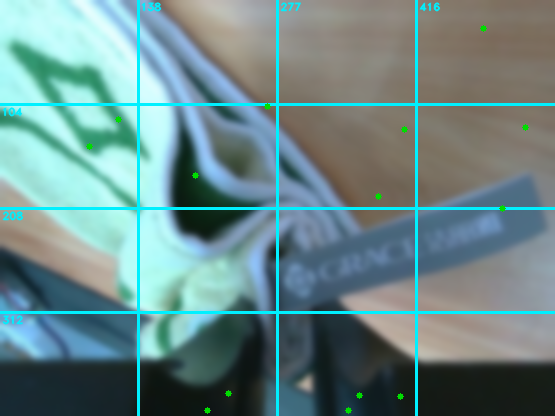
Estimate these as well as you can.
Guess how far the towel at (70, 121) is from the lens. Close to 142 mm.
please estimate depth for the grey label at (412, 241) Depth: 89 mm.
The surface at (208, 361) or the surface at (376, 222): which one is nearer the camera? The nearer one is the surface at (208, 361).
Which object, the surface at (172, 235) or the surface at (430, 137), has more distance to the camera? The surface at (172, 235), it's more distant.
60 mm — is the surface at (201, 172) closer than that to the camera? no
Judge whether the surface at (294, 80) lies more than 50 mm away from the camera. yes
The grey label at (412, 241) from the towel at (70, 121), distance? Best guess: 113 mm.
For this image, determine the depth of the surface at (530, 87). 78 mm.
